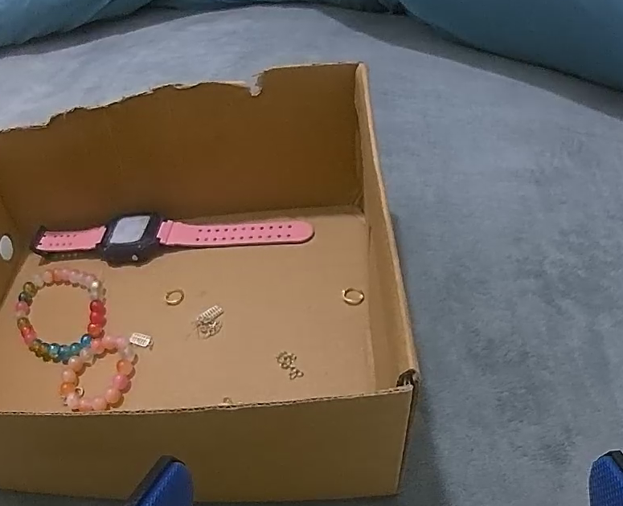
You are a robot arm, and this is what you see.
[request] Which is closest to the camera between the spot at pixel (x=513, y=397) and the spot at pixel (x=313, y=304)?
[reply] The spot at pixel (x=513, y=397).
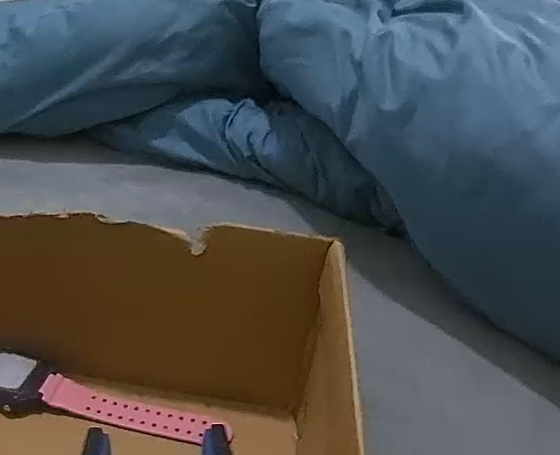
[request] Which is closest to the camera between the spot at pixel (x=377, y=429) and the spot at pixel (x=464, y=180)?
[reply] The spot at pixel (x=377, y=429).
